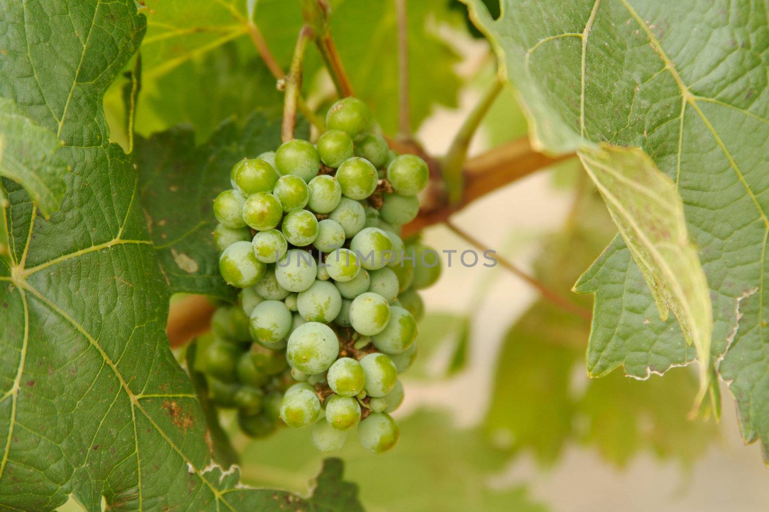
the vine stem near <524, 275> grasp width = 0.1 inches
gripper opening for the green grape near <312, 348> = 0.5 inches
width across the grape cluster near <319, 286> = 2.0 inches
